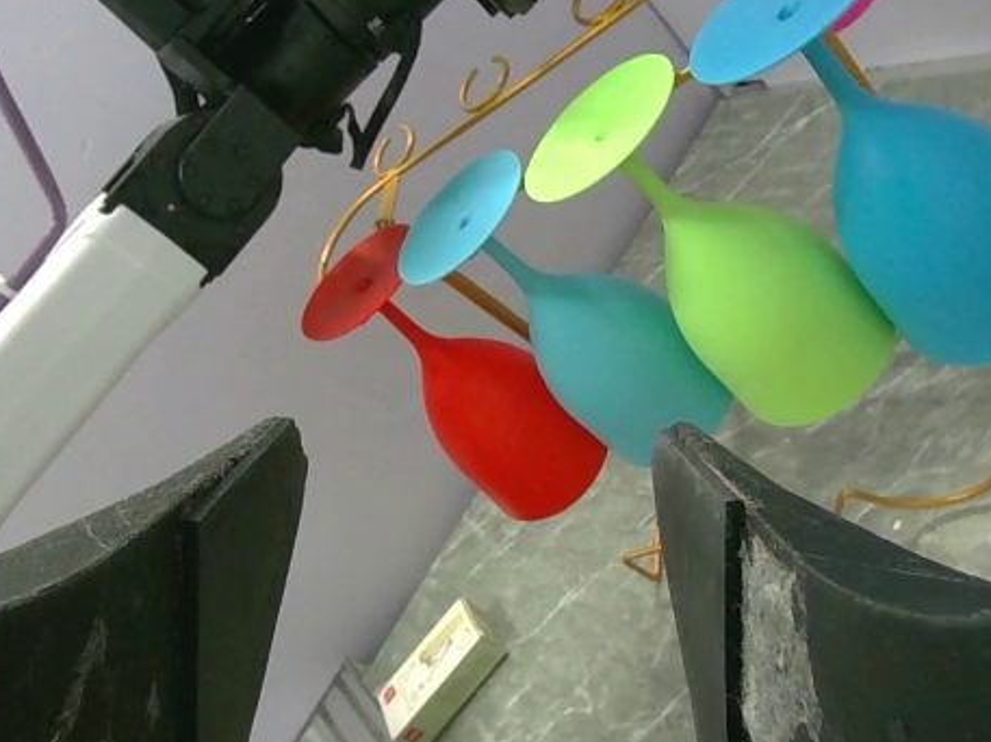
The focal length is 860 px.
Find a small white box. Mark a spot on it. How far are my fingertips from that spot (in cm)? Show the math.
Where the fingertips would meet: pixel (492, 431), depth ≈ 14.9 cm
Small white box: pixel (439, 671), depth ≈ 67.9 cm
Forward = object depth - fingertip depth = 67.9 - 14.9 = 53.0 cm
Right of the fingertips ≈ -5.4 cm
Down from the fingertips ≈ 25.2 cm
Distance = sqrt(forward^2 + right^2 + down^2) = sqrt(53.0^2 + (-5.4)^2 + 25.2^2) = 58.9 cm
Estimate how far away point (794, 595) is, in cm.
7.7
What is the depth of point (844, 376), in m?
0.379
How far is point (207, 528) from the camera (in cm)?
10.3
